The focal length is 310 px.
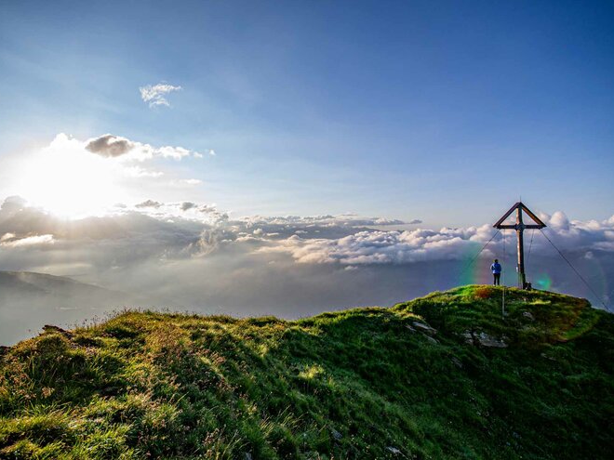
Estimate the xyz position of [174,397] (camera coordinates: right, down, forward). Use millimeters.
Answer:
(-3324, 4220, 7825)

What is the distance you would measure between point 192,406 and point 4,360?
5064mm

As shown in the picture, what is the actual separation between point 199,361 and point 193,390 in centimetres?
181

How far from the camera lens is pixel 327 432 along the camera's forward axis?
9.19 metres

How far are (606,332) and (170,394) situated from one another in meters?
30.9

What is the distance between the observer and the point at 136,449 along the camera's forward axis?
5729 millimetres

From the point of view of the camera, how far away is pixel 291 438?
8.04 meters

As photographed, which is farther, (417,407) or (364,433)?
(417,407)

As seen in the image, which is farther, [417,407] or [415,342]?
[415,342]

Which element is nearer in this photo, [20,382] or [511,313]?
[20,382]

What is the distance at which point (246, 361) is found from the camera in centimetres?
1221

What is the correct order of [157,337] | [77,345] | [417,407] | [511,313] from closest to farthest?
[77,345], [157,337], [417,407], [511,313]

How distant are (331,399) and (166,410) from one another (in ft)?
21.5

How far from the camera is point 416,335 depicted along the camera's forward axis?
21854mm

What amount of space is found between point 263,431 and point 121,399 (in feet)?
11.3

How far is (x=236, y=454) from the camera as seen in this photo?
263 inches

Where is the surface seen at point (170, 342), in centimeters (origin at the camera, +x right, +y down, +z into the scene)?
(-482, 402, 1105)

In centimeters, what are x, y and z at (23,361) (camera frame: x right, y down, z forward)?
(-722, 339, 794)

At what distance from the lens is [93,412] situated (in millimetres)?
6526

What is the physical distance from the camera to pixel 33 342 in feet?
29.4

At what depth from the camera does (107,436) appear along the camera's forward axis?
589 centimetres

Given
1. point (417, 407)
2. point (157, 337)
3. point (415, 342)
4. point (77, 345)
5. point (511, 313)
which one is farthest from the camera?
point (511, 313)

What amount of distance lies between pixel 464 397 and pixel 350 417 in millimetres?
9269
